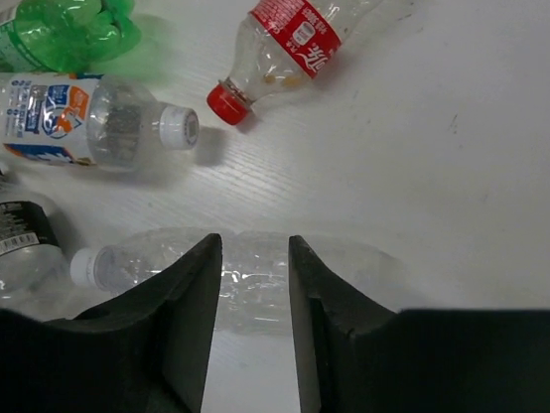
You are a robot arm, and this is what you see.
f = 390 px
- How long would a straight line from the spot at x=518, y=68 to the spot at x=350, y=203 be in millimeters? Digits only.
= 147
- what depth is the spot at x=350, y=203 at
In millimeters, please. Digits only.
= 279
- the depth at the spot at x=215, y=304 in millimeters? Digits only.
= 136
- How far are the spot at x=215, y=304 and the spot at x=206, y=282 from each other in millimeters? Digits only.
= 19
